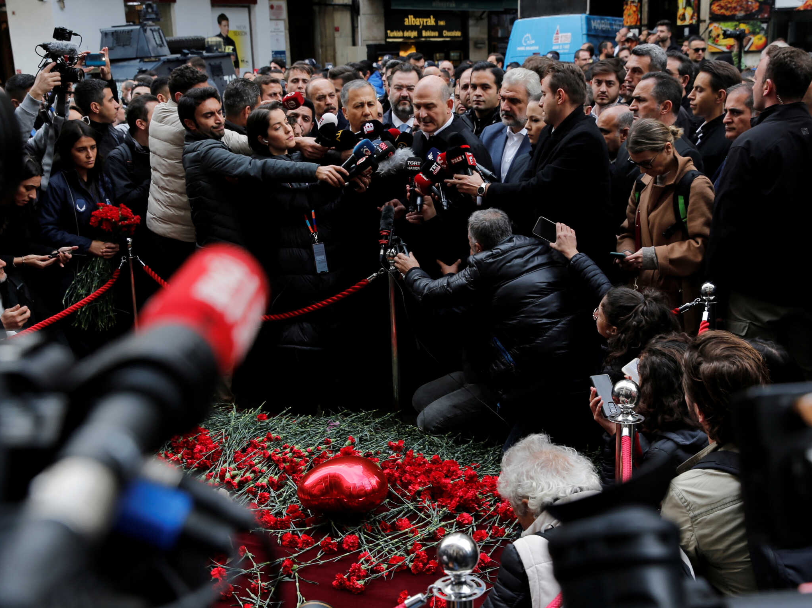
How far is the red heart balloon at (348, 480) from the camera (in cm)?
347.3
